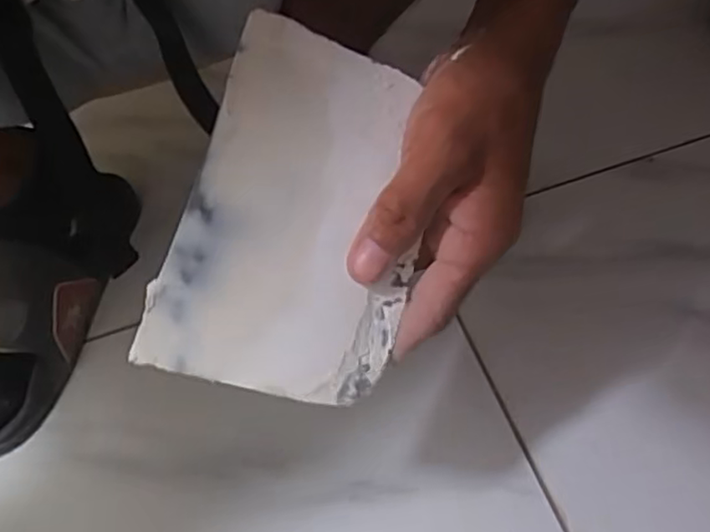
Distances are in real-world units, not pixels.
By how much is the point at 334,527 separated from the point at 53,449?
0.207 metres

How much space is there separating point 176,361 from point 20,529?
264 mm

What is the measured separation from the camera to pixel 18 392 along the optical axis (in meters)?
0.459

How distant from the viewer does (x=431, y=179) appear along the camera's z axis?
24.7cm

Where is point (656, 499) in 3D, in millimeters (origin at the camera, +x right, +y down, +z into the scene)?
(175, 136, 353)

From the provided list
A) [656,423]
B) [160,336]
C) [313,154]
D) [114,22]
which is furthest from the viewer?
[114,22]

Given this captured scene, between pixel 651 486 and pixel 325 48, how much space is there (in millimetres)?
301

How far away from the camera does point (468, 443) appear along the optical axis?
0.392 m

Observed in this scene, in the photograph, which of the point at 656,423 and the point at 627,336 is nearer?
the point at 656,423

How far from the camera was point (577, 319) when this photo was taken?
1.683 feet

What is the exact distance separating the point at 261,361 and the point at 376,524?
17.8 centimetres

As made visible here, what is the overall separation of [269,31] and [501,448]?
271mm

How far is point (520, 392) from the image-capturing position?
1.763ft

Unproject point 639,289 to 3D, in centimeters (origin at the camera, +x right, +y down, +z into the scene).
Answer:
(21.8, 1.8, 47.1)

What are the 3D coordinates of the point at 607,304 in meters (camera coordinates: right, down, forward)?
(0.202, 0.031, 0.493)

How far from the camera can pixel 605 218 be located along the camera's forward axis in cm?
52.6

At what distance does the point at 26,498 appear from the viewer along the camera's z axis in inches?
17.07

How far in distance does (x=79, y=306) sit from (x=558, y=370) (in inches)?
14.93

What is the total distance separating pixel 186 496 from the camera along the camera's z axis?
16.31 inches

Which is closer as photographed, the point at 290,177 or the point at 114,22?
the point at 290,177

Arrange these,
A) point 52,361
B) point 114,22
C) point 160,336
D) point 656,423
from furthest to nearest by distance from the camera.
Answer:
1. point 52,361
2. point 114,22
3. point 656,423
4. point 160,336

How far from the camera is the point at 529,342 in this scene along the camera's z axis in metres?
0.546

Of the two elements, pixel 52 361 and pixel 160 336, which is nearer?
pixel 160 336
